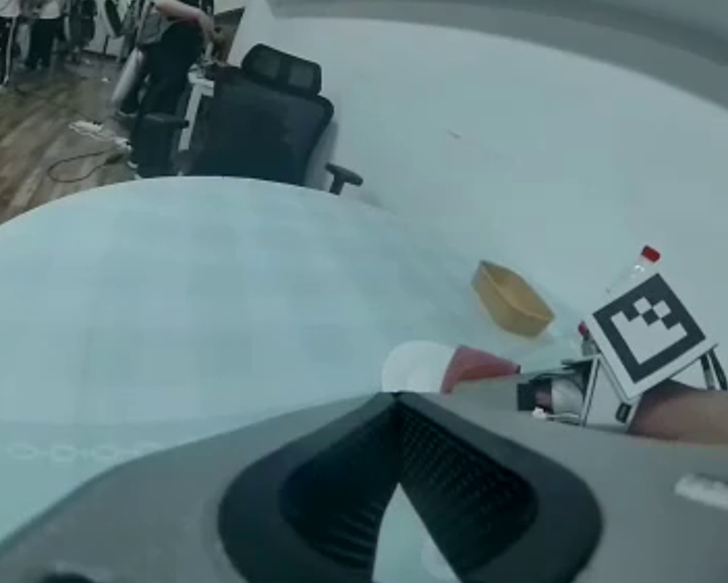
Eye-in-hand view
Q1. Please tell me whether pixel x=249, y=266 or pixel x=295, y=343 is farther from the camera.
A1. pixel x=249, y=266

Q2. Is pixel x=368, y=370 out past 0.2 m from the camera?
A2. yes

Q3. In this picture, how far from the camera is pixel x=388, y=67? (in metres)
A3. 1.076 m

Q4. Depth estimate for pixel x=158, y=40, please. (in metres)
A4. 1.316 m

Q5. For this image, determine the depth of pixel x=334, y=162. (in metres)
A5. 1.379 m

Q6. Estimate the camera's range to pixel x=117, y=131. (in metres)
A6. 2.171 m

